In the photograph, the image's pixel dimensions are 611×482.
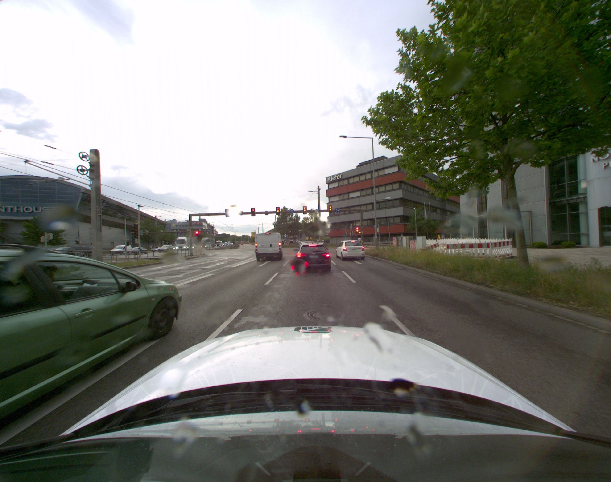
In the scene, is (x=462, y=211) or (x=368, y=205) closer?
(x=462, y=211)

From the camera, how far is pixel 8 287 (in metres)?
1.88

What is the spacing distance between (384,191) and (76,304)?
57920 mm

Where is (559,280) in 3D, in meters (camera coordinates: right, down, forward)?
(5.78, 0.93, 5.29)

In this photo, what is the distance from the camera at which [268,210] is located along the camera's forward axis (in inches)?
1167

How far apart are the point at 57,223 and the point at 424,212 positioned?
86668 mm

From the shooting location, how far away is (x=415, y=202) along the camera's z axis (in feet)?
191

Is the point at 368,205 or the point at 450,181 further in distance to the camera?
the point at 368,205

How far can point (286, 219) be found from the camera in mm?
59455

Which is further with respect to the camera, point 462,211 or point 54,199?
point 54,199

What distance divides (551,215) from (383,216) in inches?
1426

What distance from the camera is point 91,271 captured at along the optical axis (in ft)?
8.54

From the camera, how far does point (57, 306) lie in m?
2.20

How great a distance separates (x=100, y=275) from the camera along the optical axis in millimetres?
2713

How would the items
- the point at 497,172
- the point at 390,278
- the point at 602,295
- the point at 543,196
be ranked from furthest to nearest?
the point at 543,196, the point at 497,172, the point at 390,278, the point at 602,295

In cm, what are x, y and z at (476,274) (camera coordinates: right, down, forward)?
(528, 108, 725)

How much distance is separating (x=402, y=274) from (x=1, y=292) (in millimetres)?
9978

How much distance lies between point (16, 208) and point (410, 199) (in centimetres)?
8909

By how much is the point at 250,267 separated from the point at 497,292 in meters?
11.1

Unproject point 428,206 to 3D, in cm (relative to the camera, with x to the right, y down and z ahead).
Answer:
(2620, -732, 5061)

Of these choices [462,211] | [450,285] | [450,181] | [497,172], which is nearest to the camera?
[450,285]

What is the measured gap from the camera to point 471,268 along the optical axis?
781 cm

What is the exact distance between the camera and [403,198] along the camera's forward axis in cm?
5256
